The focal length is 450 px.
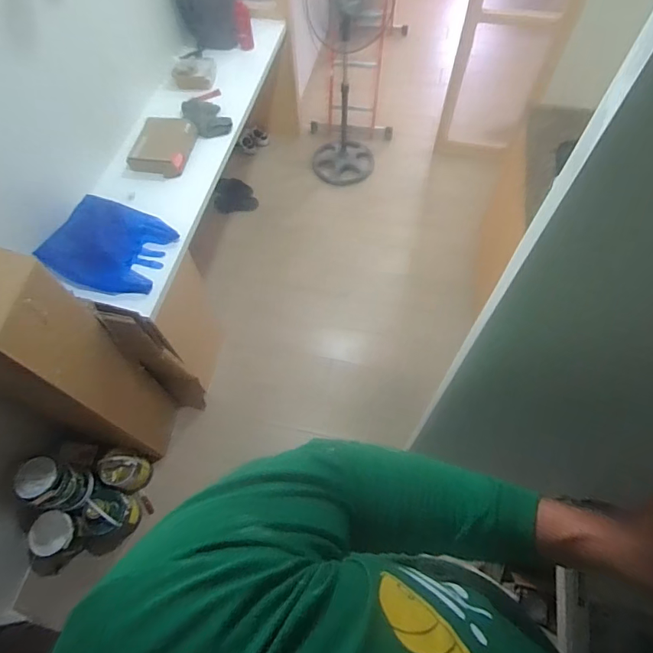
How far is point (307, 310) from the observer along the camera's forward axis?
241.8 centimetres

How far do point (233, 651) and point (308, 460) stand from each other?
214 millimetres

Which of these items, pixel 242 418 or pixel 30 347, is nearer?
pixel 30 347

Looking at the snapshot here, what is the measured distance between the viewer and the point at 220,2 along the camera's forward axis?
200.4cm

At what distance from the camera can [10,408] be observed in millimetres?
1280

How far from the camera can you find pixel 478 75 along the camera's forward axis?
7.437 feet

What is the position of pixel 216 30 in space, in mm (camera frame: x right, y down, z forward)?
(-518, -1384, 2043)

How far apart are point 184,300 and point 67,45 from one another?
40.24 inches

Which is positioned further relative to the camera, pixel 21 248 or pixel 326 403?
pixel 326 403

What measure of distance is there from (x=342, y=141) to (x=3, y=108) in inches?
68.87

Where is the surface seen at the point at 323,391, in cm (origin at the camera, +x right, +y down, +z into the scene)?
(-1.9, 30.9, 213.6)

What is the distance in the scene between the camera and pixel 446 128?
2.48m

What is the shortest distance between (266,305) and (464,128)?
144.7 cm

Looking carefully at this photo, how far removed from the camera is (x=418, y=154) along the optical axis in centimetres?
270.5

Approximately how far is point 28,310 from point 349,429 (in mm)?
1416

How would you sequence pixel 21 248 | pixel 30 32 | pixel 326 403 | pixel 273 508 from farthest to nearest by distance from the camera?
pixel 326 403
pixel 21 248
pixel 30 32
pixel 273 508

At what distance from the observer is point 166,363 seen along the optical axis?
1.63 m

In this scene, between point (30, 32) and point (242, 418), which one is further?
point (242, 418)

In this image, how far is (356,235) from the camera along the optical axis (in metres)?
2.67

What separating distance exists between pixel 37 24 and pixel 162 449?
59.30 inches

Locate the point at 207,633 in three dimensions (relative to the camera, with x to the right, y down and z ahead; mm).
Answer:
(-51, 131, 193)

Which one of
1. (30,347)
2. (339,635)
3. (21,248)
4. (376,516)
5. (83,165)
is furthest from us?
(83,165)

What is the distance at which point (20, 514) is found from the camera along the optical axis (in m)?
1.46
